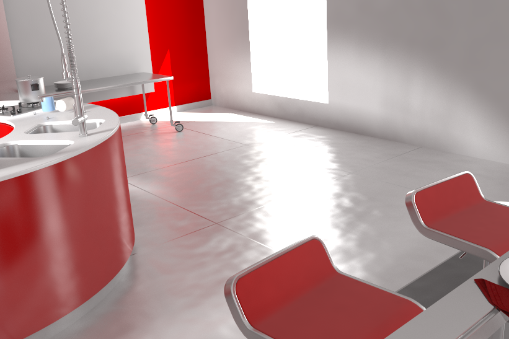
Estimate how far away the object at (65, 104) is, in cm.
364.5
